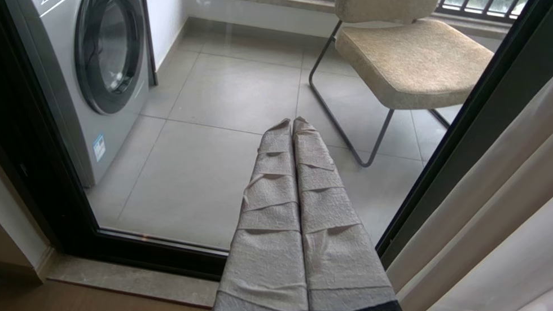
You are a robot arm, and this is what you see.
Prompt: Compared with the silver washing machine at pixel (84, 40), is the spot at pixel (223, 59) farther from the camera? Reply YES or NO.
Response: YES

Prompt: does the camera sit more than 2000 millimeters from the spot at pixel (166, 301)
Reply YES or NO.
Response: NO

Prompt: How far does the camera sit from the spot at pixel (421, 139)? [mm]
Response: approx. 1503 millimeters

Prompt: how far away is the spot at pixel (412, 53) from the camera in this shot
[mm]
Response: approx. 1285 millimeters

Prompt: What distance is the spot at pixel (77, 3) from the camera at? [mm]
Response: approx. 842 millimeters

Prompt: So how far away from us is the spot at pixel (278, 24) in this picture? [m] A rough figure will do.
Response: approx. 1.77 meters

